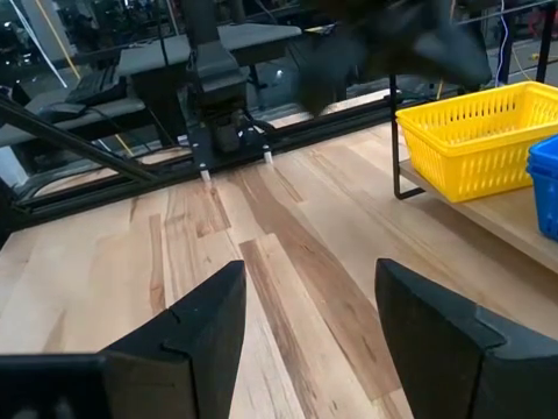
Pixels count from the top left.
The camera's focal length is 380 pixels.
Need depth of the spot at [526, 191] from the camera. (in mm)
Close to 354 mm.
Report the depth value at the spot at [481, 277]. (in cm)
The camera is 32.7 cm from the spot at [481, 277].
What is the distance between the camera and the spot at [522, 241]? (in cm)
It's roughly 30.2 cm from the lens.
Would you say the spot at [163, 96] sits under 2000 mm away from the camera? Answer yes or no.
Yes.
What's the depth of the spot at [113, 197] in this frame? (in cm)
Somewhere near 60.5 cm.
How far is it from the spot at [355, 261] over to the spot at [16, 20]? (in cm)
Approximately 373.2 cm.
